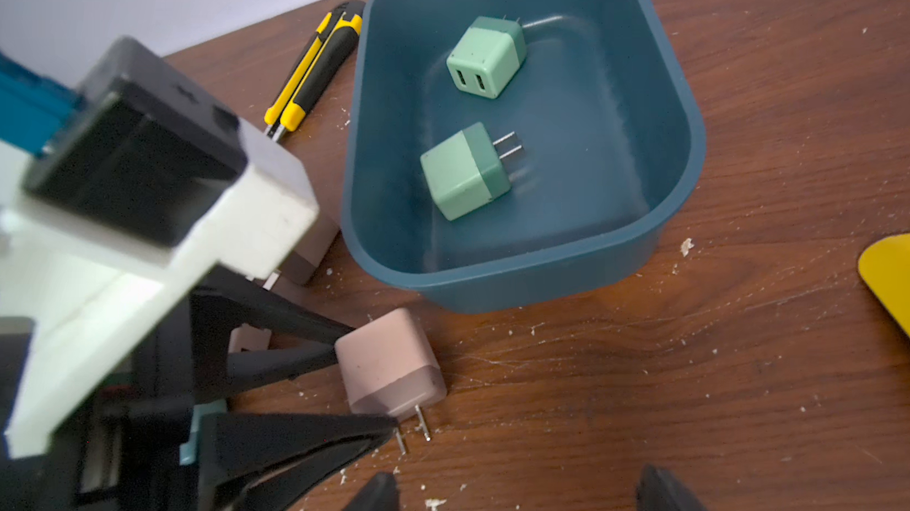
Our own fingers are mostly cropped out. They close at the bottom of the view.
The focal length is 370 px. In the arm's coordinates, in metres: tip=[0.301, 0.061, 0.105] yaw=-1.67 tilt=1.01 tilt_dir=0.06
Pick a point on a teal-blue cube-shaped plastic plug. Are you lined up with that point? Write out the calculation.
Teal-blue cube-shaped plastic plug: pixel (485, 60)
Spot straight below the gripper: (555, 503)
Error right in the image ≈ -0.027 m
Error up in the image ≈ 0.253 m
Image right, in the arm's axes = (cos(yaw), sin(yaw)) = (cos(-1.67), sin(-1.67)) = (-0.099, -0.995)
Image up, in the arm's axes = (-sin(yaw), cos(yaw)) = (0.995, -0.099)
Move = error right * image right + error up * image up = -0.027 * (-0.099, -0.995) + 0.253 * (0.995, -0.099) = (0.254, 0.002) m
Goal = tip + move = (0.301, 0.061) + (0.254, 0.002) = (0.555, 0.063) m
Length of the move = sqrt(0.254^2 + 0.002^2) = 0.254 m
Lined up (within 0.02 m)? 0.254 >= 0.02, so no
